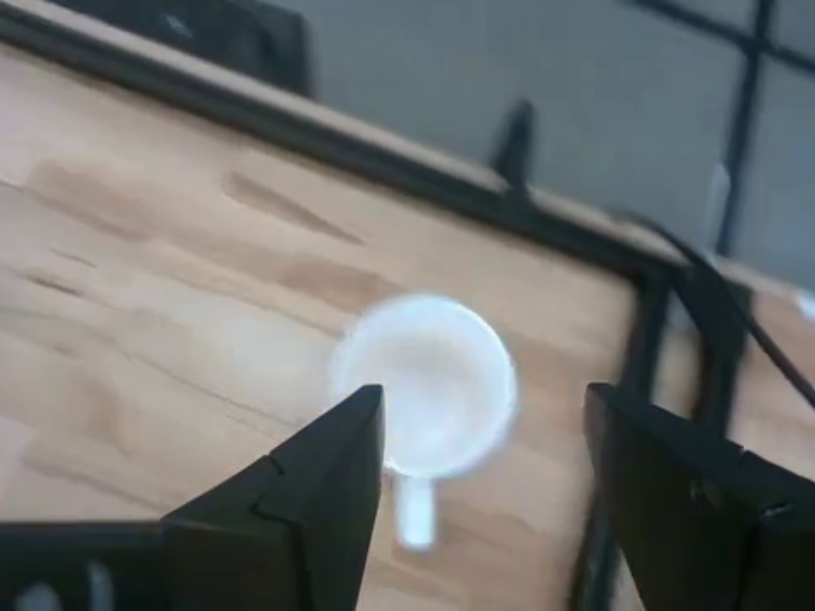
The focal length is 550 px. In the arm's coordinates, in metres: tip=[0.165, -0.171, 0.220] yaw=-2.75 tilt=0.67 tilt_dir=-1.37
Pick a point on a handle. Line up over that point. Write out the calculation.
Handle: pixel (415, 491)
Going straight down, the gripper lands at: (392, 452)
Offset right in the image ≈ 0.014 m
Offset up in the image ≈ -0.023 m
Image right, in the arm's axes = (cos(yaw), sin(yaw)) = (cos(-2.75), sin(-2.75)) = (-0.924, -0.382)
Image up, in the arm's axes = (-sin(yaw), cos(yaw)) = (0.382, -0.924)
Move = offset right * image right + offset up * image up = 0.014 * (-0.924, -0.382) + (-0.023) * (0.382, -0.924) = (-0.022, 0.016) m
New position = tip + move = (0.165, -0.171) + (-0.022, 0.016) = (0.143, -0.155) m
Length of the move = sqrt((-0.022)^2 + 0.016^2) = 0.027 m
Already lined up (within 0.02 m)? 0.027 >= 0.02, so no
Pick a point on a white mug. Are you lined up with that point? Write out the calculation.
White mug: pixel (421, 348)
Going straight down, the gripper lands at: (392, 452)
Offset right in the image ≈ 0.009 m
Offset up in the image ≈ 0.051 m
Image right, in the arm's axes = (cos(yaw), sin(yaw)) = (cos(-2.75), sin(-2.75)) = (-0.924, -0.382)
Image up, in the arm's axes = (-sin(yaw), cos(yaw)) = (0.382, -0.924)
Move = offset right * image right + offset up * image up = 0.009 * (-0.924, -0.382) + 0.051 * (0.382, -0.924) = (0.011, -0.051) m
New position = tip + move = (0.165, -0.171) + (0.011, -0.051) = (0.176, -0.222) m
Length of the move = sqrt(0.011^2 + (-0.051)^2) = 0.052 m
Lined up (within 0.02 m)? 0.052 >= 0.02, so no
